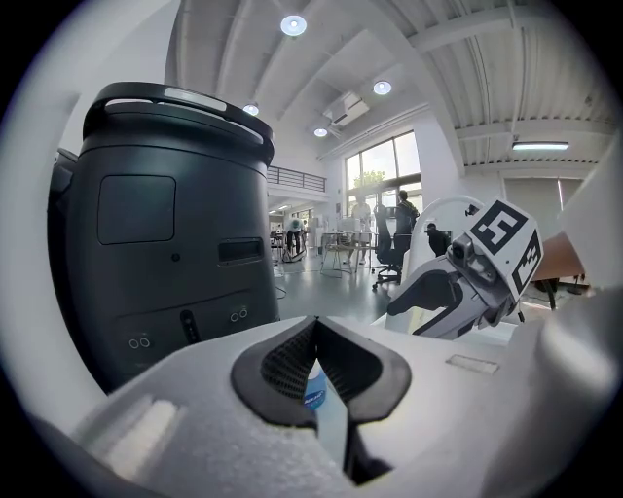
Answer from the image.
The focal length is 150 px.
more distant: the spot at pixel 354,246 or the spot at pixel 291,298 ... The spot at pixel 354,246.
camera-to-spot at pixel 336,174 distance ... 6.22 m.
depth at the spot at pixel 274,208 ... 5.75 m.
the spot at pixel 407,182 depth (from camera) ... 4.15 m.
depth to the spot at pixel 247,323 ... 0.35 m.
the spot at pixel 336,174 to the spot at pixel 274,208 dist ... 3.14 m.
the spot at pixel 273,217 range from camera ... 5.58 m.
